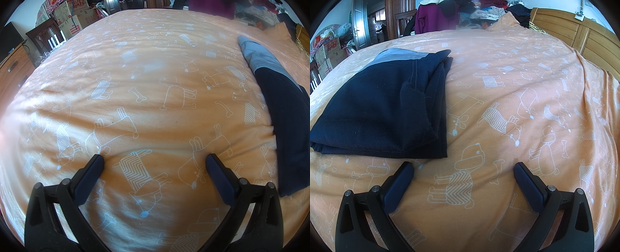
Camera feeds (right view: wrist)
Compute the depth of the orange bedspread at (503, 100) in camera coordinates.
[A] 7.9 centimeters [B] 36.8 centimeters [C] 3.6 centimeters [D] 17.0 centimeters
D
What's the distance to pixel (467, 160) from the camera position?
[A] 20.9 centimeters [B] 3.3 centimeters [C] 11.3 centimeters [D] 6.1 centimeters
C
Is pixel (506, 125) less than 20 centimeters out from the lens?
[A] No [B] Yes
B
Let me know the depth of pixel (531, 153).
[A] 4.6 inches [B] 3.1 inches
A
